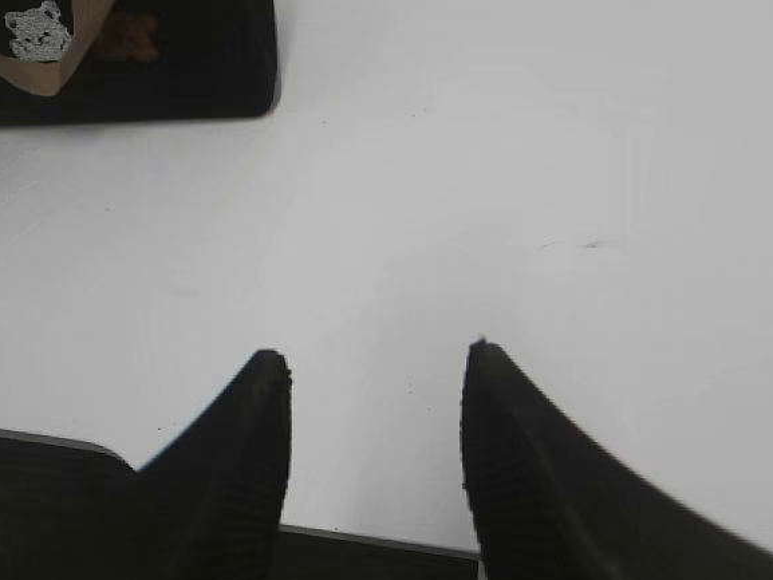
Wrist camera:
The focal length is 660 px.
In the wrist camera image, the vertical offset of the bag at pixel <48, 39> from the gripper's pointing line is 3 cm up.
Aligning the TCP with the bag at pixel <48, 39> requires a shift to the left.
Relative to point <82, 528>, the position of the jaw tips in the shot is higher.
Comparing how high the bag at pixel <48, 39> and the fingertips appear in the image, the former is higher.
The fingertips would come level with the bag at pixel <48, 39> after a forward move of 31 cm.
